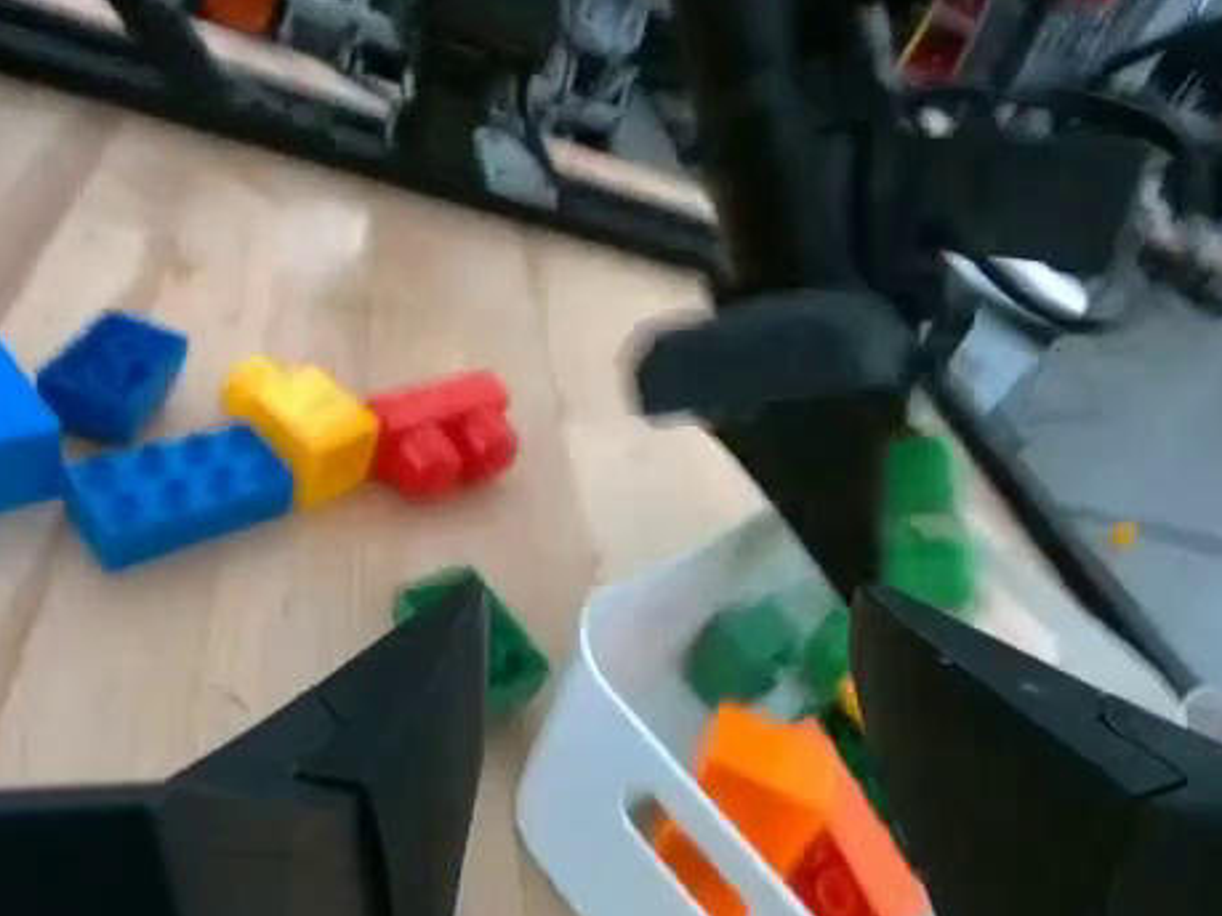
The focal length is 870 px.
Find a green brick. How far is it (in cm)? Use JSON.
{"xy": [746, 640], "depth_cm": 29.1}
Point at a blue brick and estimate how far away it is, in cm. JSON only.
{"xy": [161, 496], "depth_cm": 27.1}
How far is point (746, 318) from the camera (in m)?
0.177
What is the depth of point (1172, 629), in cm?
229.3
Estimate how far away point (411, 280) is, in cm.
46.9
